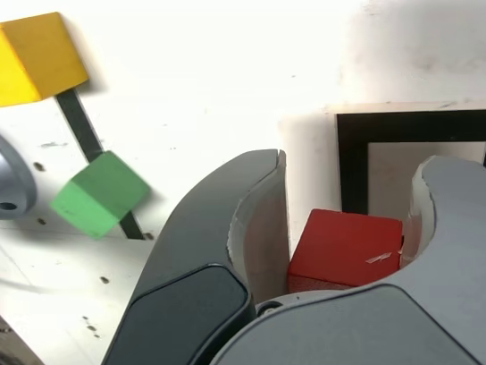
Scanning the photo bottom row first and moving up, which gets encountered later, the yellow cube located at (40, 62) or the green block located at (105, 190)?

the yellow cube

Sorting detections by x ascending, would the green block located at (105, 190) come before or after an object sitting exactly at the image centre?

before

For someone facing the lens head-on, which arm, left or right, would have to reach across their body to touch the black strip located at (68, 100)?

left

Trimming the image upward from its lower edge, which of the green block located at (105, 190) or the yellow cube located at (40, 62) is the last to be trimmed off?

the yellow cube

